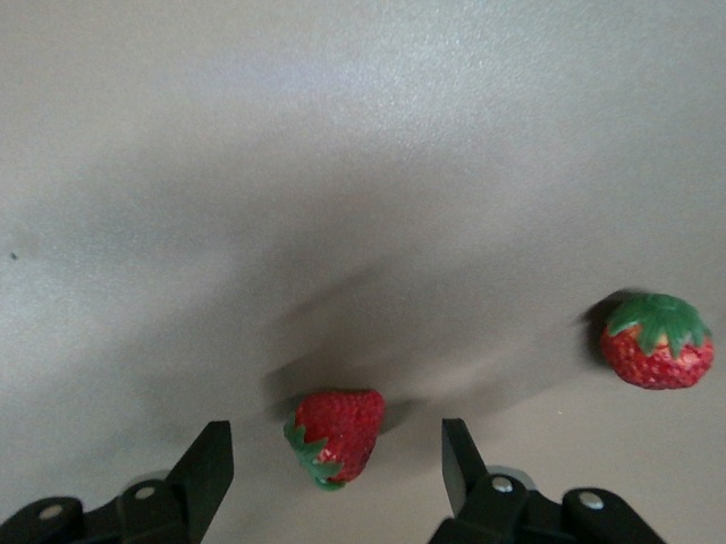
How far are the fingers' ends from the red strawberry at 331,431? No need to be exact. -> approximately 2 cm
